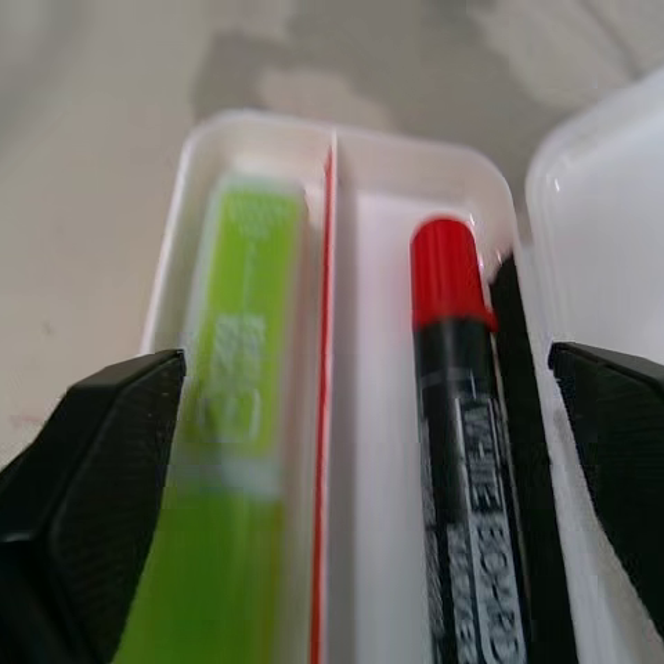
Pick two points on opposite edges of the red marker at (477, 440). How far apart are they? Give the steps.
True span ≈ 1.7 cm
Opposite edges: (422, 444), (507, 439)
Apparent span = sqrt((507 - 422)^2 + (444 - 439)^2) = 85 px
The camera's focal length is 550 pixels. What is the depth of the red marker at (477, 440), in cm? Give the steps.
Distance from the camera = focal length * true span / apparent span = 550 * 1.7 / 85 = 11.0 cm
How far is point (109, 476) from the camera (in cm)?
6.7
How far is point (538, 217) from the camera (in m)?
0.145
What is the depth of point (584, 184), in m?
0.142
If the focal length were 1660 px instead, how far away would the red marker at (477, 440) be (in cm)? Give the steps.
Distance from the camera = focal length * true span / apparent span = 1660 * 1.7 / 85 = 33.2 cm
